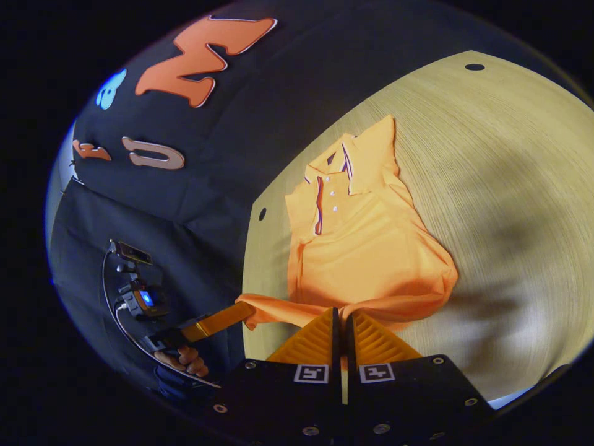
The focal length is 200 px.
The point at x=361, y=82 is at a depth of 36.7cm.
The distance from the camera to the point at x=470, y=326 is 11.2cm.
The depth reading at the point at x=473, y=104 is 16.2cm.
